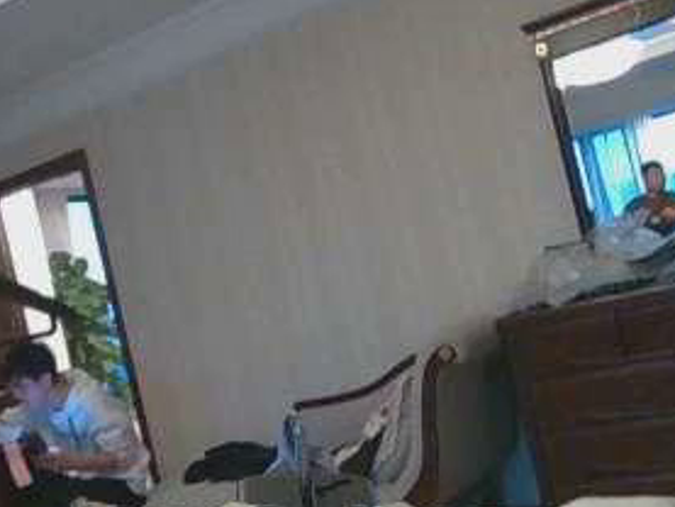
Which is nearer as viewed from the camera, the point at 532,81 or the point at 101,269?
the point at 532,81

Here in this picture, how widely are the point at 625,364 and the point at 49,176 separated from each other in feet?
10.483

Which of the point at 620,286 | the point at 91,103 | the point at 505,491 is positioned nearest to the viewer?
the point at 620,286

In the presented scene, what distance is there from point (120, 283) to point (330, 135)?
1.444 metres

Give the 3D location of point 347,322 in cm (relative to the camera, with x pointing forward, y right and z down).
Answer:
(420.1, 3.5, 30.6)

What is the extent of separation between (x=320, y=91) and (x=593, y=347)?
167.9cm

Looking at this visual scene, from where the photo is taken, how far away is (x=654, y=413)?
3.098 meters

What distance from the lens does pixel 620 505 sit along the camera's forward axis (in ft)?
5.465

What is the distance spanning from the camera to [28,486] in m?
3.604

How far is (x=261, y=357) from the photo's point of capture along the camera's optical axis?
4433mm

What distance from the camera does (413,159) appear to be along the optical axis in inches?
156.51

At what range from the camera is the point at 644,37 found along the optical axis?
3453mm

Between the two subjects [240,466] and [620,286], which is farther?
[240,466]

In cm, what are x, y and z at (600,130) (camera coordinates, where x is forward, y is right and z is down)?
(355.6, 94.4, -44.4)

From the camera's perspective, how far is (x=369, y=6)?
13.162 ft

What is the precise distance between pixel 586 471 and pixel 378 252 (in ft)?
4.276

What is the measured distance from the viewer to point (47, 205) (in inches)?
199.60

